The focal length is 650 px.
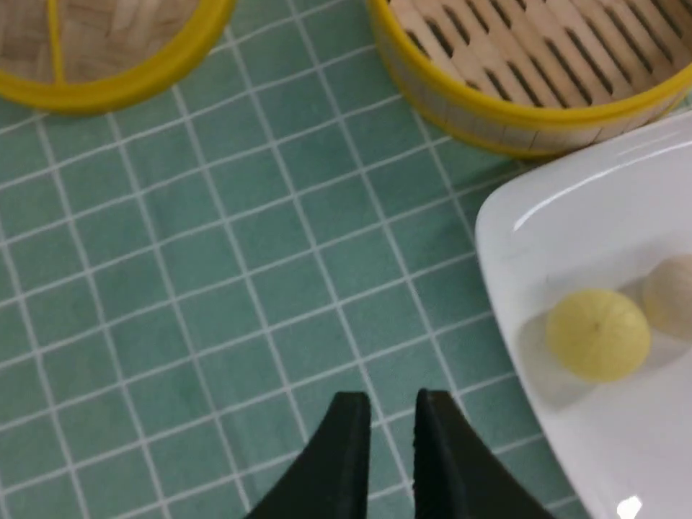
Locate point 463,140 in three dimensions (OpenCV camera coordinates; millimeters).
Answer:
(73, -74, 403)

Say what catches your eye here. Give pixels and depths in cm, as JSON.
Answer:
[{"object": "plate", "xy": [656, 447], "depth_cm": 36.4}, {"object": "yellow bun", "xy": [597, 334], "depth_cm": 34.2}]

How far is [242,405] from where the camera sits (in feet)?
1.308

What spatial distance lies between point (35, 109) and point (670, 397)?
1.440 ft

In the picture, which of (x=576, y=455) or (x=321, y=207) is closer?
(x=576, y=455)

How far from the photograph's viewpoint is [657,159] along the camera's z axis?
390mm

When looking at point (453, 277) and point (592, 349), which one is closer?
point (592, 349)

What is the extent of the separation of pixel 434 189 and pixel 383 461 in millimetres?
171

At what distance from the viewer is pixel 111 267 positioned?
1.386ft

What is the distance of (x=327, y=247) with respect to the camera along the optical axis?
41.3 centimetres

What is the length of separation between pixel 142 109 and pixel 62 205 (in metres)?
0.082

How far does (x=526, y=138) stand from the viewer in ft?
1.199

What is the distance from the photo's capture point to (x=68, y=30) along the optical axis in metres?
0.421

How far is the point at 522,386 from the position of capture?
1.265 ft

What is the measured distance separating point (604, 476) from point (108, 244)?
0.332 metres

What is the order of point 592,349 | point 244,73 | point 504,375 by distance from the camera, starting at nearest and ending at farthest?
point 592,349, point 504,375, point 244,73

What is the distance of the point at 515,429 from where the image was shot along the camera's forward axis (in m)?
0.382

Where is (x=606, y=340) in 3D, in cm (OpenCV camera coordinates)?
(13.8, 4.3, 34.1)
